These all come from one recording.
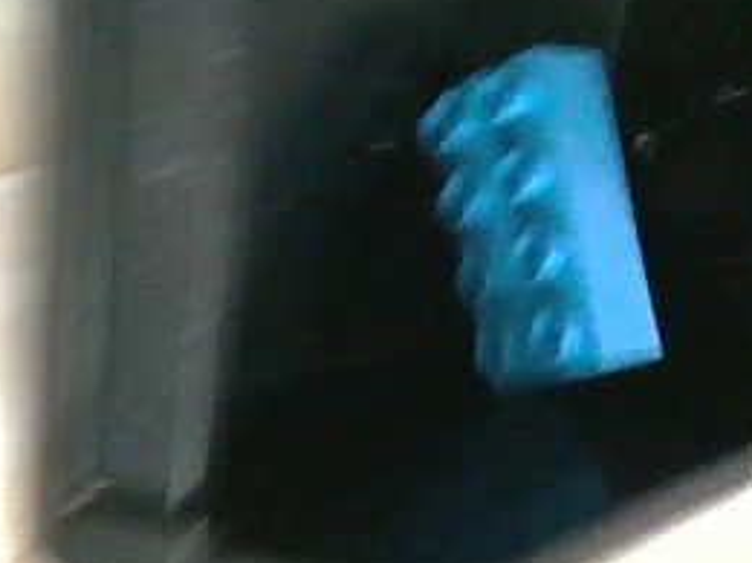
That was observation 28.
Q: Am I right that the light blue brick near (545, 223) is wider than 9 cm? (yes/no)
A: No.
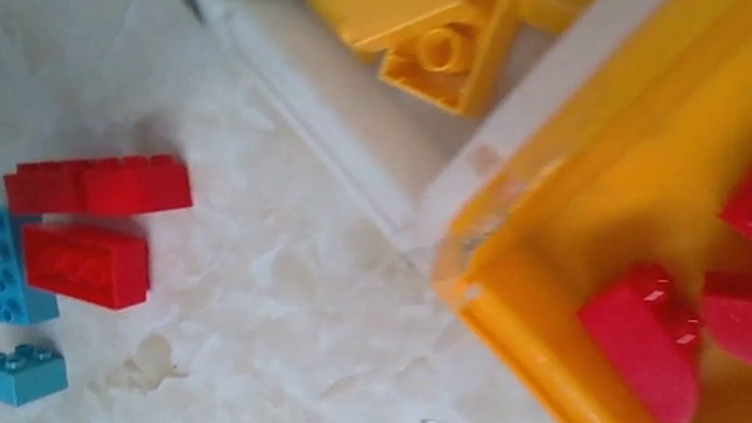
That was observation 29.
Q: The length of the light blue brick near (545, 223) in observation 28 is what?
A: Probably 6.4 cm.
